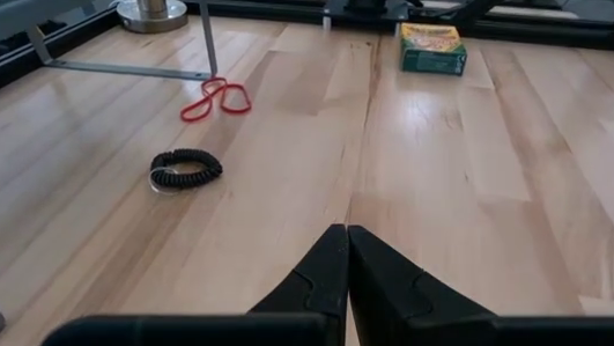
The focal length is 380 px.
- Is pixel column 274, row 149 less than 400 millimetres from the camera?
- yes
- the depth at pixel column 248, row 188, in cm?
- around 28.4 centimetres
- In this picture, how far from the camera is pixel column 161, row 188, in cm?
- around 28.2 centimetres
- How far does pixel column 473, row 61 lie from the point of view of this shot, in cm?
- around 47.7 centimetres
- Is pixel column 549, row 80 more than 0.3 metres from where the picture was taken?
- yes
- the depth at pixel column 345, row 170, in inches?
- around 11.9 inches
